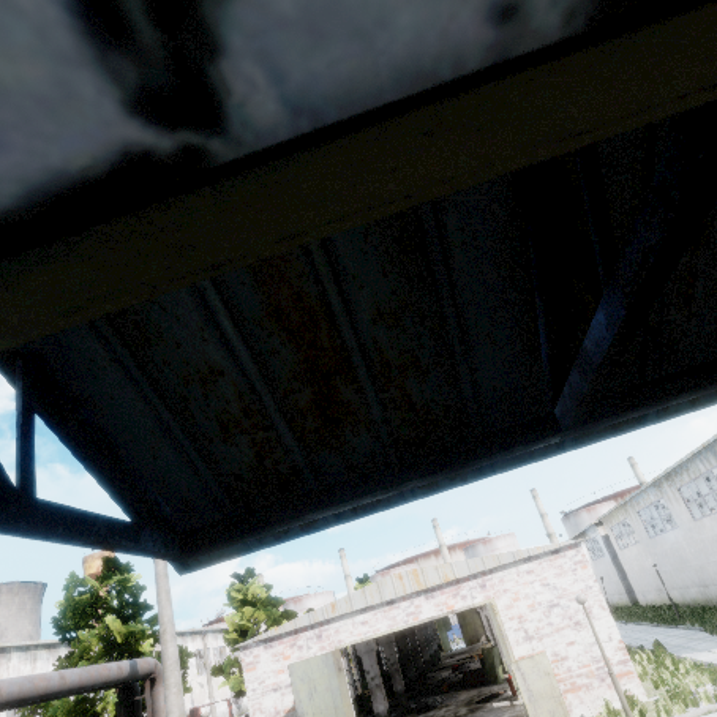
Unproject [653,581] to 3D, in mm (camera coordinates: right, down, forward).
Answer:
(22839, 17385, 36467)

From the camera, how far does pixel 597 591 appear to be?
15.7 metres

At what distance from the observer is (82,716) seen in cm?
1459

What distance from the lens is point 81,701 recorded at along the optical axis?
586 inches

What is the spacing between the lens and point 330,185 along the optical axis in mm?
390

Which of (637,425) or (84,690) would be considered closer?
(637,425)

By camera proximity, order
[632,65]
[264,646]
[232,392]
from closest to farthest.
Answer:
1. [632,65]
2. [232,392]
3. [264,646]

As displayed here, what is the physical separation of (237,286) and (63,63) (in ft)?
3.76

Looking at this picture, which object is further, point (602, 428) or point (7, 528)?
point (602, 428)

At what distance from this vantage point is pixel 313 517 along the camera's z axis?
5.84 ft

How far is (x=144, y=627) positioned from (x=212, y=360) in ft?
63.5

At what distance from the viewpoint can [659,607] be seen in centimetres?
3579

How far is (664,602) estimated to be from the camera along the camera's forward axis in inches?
1396

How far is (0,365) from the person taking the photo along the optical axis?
148cm

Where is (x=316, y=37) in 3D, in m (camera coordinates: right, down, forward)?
(-0.02, -0.19, 0.34)

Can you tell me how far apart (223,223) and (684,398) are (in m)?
1.83

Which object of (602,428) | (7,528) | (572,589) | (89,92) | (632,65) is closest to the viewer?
(89,92)

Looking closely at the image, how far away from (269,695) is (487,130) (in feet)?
65.9

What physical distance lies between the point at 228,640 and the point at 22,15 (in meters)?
35.3

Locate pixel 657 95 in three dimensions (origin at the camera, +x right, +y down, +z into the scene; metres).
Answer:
(0.23, -0.19, 0.40)

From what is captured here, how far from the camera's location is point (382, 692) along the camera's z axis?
20.3 metres

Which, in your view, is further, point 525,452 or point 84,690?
point 84,690

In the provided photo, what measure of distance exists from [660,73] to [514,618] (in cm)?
1859
